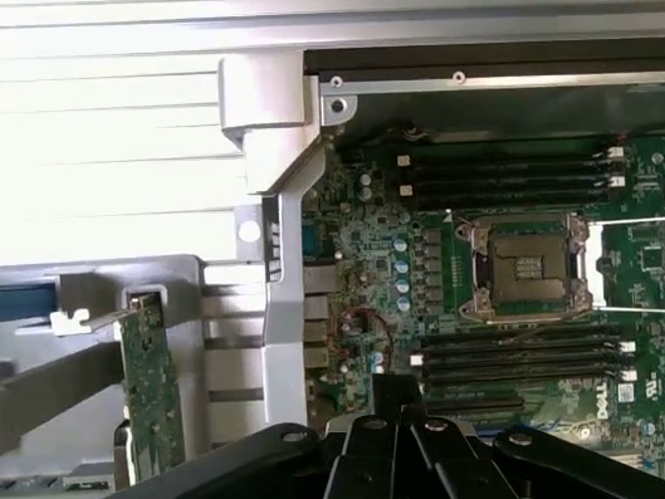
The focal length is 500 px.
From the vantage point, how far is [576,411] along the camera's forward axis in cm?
34.3

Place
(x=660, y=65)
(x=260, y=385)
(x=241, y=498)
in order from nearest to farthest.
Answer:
(x=241, y=498) < (x=660, y=65) < (x=260, y=385)

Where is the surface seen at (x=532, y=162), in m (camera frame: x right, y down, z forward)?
(0.142, -0.062, 0.345)

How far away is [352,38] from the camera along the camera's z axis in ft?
1.220

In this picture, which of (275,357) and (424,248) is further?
(424,248)

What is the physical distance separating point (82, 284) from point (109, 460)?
0.431 ft

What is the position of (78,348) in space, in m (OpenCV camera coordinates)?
(-0.186, 0.073, 0.369)

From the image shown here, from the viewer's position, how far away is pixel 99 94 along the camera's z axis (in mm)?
380

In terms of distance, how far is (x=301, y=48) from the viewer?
14.73 inches

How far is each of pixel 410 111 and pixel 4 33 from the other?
32.0 cm

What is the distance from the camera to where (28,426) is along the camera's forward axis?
25.8 centimetres

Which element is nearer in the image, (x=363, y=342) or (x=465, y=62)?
(x=465, y=62)

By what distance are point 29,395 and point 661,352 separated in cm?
40.3

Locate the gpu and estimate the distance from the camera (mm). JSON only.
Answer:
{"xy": [151, 383], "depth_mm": 312}

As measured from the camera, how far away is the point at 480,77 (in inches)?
7.89

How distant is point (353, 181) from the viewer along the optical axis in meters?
0.351

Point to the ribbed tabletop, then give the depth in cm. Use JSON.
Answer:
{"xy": [93, 138], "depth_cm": 38.0}

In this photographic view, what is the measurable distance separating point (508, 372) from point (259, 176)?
0.239 metres

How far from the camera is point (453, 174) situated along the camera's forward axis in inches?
13.58
